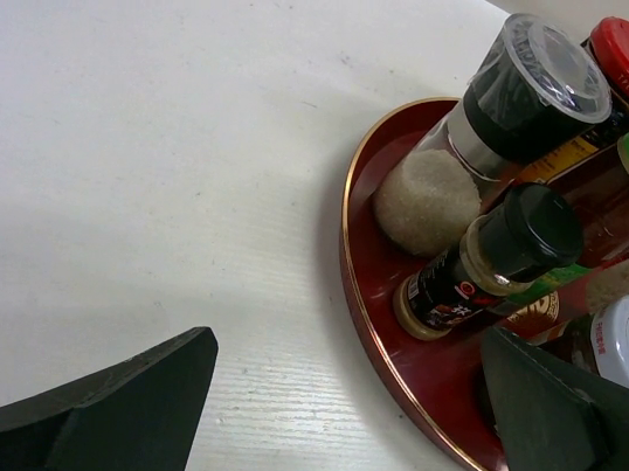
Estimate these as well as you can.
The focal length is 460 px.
<question>How far away is the small black-capped bottle at column 511, row 251 from the hand's fingertips? A rough figure will do.</question>
<answer>Approx. 3 inches</answer>
